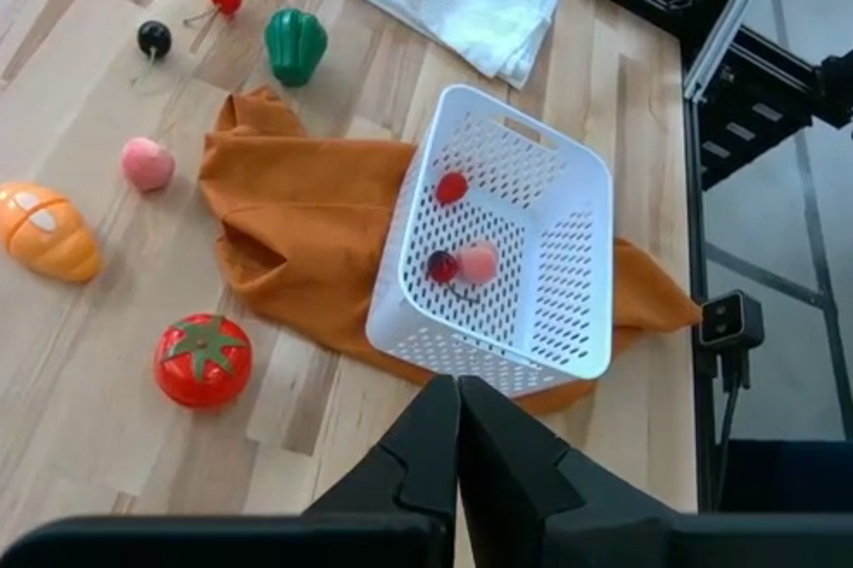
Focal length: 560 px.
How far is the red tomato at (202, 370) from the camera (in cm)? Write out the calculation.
Real size ~ 5.5 cm
Edge pixels: (202, 313), (202, 410)
Apparent size = 410 - 313 = 97 px
Depth = focal length * real size / apparent size = 560 * 5.5 / 97 = 31.8 cm
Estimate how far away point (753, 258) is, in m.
2.080
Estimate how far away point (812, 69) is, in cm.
78.5
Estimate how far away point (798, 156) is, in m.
2.490
